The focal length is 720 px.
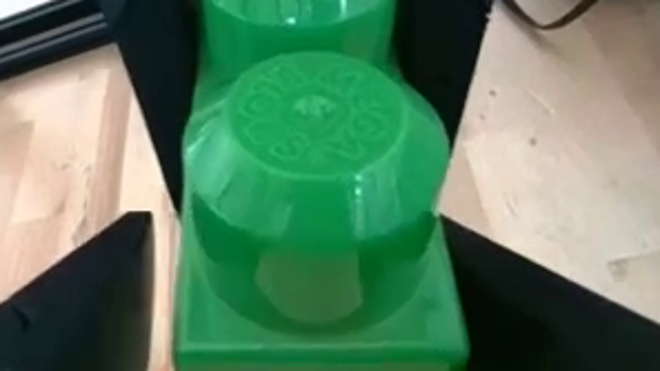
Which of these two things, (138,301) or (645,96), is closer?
(138,301)

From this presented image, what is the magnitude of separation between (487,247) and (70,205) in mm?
463

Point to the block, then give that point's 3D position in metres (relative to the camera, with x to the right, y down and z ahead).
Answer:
(321, 214), at (-0.001, 0.003, 0.069)

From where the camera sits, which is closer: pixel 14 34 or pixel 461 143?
pixel 461 143

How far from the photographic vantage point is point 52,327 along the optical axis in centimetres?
6.6

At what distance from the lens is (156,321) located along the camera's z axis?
427mm

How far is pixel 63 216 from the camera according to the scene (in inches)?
19.81

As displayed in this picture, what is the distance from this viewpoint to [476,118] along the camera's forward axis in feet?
1.489

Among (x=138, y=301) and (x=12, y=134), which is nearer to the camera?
(x=138, y=301)

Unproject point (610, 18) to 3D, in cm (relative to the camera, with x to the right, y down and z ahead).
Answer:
(17.1, -10.5, 47.2)

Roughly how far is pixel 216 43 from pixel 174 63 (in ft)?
0.038

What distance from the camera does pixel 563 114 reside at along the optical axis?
0.439 metres

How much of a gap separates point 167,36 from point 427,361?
55mm

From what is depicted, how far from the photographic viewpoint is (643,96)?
1.417 ft

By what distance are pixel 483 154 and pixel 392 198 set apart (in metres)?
0.375

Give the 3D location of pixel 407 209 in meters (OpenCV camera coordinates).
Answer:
(0.007, 0.002, 0.072)

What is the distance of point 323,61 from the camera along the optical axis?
78 millimetres

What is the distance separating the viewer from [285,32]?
0.282 feet
